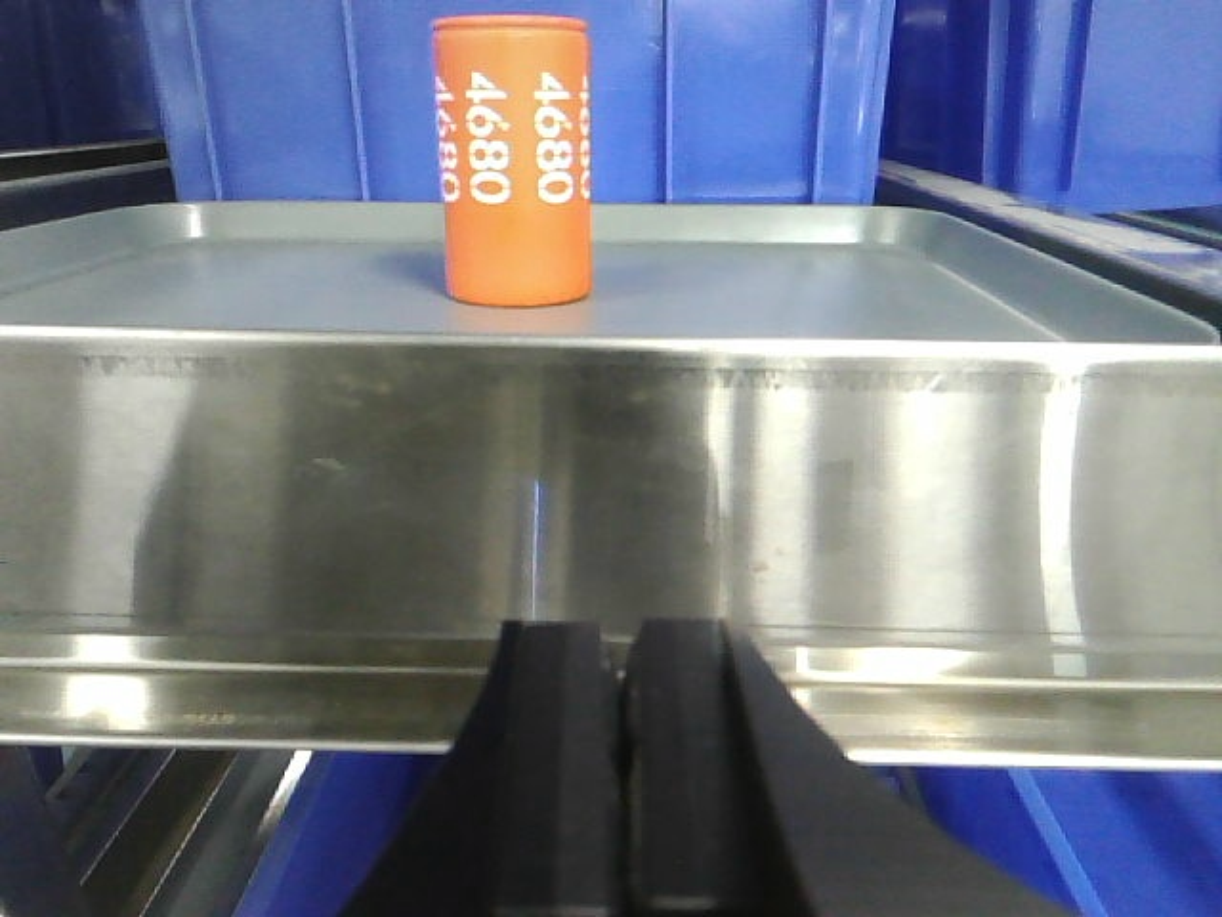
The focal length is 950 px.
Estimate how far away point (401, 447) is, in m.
0.201
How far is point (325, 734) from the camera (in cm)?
24.0
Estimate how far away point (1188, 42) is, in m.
0.527
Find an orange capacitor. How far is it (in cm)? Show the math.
Location: (510, 159)
Opposite edges: (440, 161), (589, 161)
Apparent size = 589 − 440 = 149 px
Actual size ≈ 4.4 cm
Depth = focal length × actual size ÷ apparent size = 950 × 4.4 ÷ 149 = 28.1 cm
